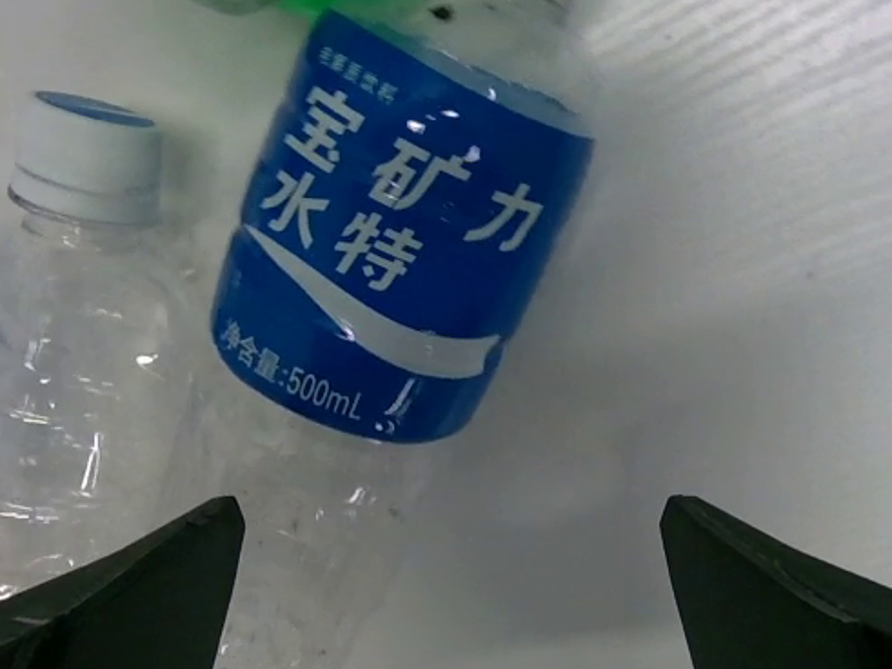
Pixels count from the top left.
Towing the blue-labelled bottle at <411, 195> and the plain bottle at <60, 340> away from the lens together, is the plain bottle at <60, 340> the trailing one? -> no
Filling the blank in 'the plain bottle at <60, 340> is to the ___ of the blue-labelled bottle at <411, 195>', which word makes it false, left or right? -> right
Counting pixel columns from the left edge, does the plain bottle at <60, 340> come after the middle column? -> no
